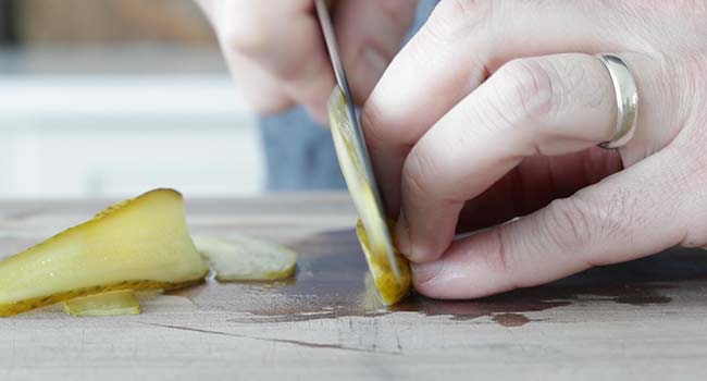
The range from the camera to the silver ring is thirty-six centimetres.
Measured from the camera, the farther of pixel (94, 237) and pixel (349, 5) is pixel (349, 5).
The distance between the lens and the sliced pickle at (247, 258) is forty-two centimetres.
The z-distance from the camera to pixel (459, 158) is thirty-six centimetres.
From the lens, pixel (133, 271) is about thirty-nine centimetres away.
